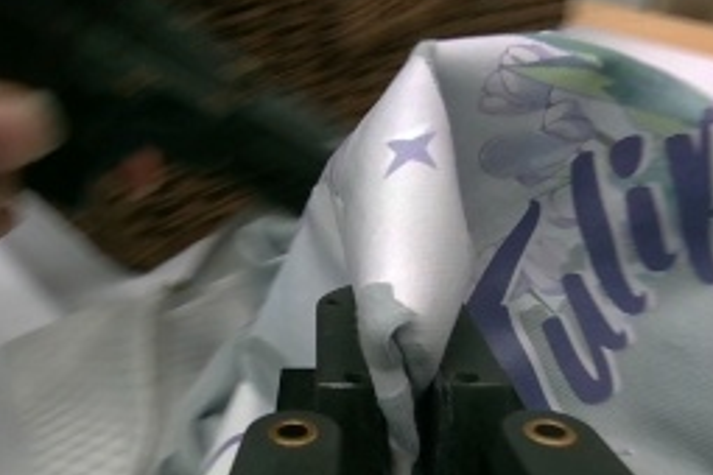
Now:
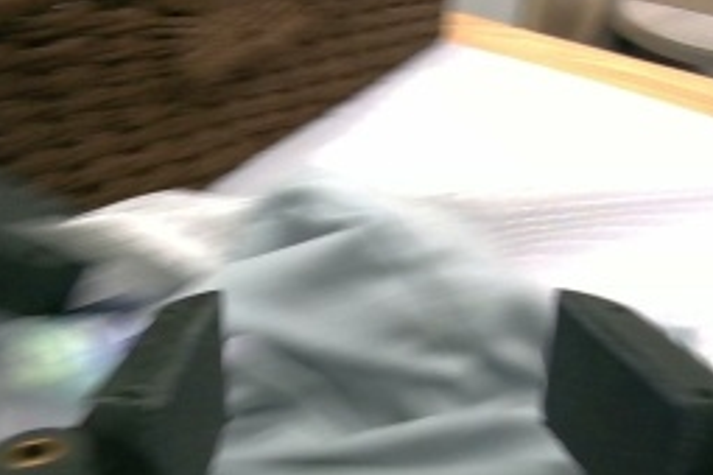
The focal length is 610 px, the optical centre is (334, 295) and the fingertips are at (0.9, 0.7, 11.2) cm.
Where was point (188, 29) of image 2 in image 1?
[349, 4]
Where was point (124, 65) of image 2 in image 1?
[297, 33]
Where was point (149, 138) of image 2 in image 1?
[307, 99]
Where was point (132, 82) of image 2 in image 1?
[300, 49]
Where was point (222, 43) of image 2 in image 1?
[373, 18]
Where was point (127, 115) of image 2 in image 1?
[291, 78]
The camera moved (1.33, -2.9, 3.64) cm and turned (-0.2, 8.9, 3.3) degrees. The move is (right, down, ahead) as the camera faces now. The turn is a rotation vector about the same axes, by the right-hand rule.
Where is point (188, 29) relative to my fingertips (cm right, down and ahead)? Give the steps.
Same point in image 1: (349, 4)
Lens distortion: small
Corrected for the turn = (349, 4) rotated by (0.2, -8.9, -3.3) degrees = (237, 1)
Shift in x = 237 - 188 = 49 px
Pixels from centre = 237 - 334 = -97 px
Depth = (focal length × move right - pixels from centre × move ahead) / shift = (610 × 1.33 - (-97) × 3.64) / 49 = (811.3 - (-353.08)) / 49 = 1164.38 / 49 = 23.8 cm
Right of the camera = (x - centre x) × depth / focal length = (188 - 334) × 23.8 / 610 = -5.7 cm
Down from the camera = (y - centre y) × depth / focal length = (29 - 295) × 23.8 / 610 = -10.4 cm
From the fingertips = (right, down, depth) - fingertips = (-5.7, -10.4, 23.8) - (0.9, 0.7, 11.2) = (-6.6, -11.1, 12.6) cm
Is that point where the fingertips would close? no
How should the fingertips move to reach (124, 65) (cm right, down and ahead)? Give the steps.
Same point in image 1: (297, 33)
Lens distortion: small
Corrected for the turn = (297, 33) rotated by (0.2, -8.9, -3.3) degrees = (184, 30)
Shift in x = 184 - 124 = 60 px
Pixels from centre = 184 - 334 = -150 px
Depth = (focal length × move right - pixels from centre × move ahead) / shift = (610 × 1.33 - (-150) × 3.64) / 60 = (811.3 - (-546)) / 60 = 1357.3 / 60 = 22.6 cm
Right of the camera = (x - centre x) × depth / focal length = (124 - 334) × 22.6 / 610 = -7.8 cm
Down from the camera = (y - centre y) × depth / focal length = (65 - 295) × 22.6 / 610 = -8.5 cm
From the fingertips = (right, down, depth) - fingertips = (-7.8, -8.5, 22.6) - (0.9, 0.7, 11.2) = (-8.7, -9.2, 11.4) cm
Is that point where the fingertips would close? no
